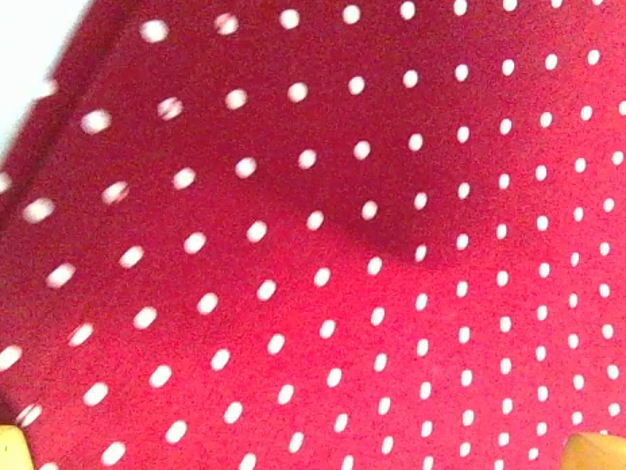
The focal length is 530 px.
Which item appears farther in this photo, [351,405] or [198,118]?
[351,405]

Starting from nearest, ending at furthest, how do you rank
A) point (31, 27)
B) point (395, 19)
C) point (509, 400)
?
point (31, 27), point (395, 19), point (509, 400)

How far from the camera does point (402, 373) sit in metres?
0.129

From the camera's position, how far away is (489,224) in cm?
12.8

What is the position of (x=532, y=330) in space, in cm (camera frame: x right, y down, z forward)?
(5.9, 2.6, 14.4)

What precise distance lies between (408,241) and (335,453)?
0.054 meters

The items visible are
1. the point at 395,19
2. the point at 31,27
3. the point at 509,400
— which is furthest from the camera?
the point at 509,400

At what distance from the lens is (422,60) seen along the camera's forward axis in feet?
0.360

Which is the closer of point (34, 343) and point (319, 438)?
point (34, 343)

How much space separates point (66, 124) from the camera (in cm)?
8.5

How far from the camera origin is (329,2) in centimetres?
9.9

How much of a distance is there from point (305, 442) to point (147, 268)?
57 millimetres

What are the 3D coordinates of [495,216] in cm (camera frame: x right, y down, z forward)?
(4.3, -0.4, 12.9)

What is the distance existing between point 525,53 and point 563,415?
4.17 inches

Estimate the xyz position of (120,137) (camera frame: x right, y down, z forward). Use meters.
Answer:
(-0.032, -0.016, 0.089)

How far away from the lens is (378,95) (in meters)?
0.108

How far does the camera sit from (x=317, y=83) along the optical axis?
0.334ft

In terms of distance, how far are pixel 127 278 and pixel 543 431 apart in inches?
5.13

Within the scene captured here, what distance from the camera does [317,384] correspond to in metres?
0.119

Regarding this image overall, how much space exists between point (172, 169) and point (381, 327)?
60mm

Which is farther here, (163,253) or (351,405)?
(351,405)

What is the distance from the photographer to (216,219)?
0.100 m

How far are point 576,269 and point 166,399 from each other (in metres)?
0.111
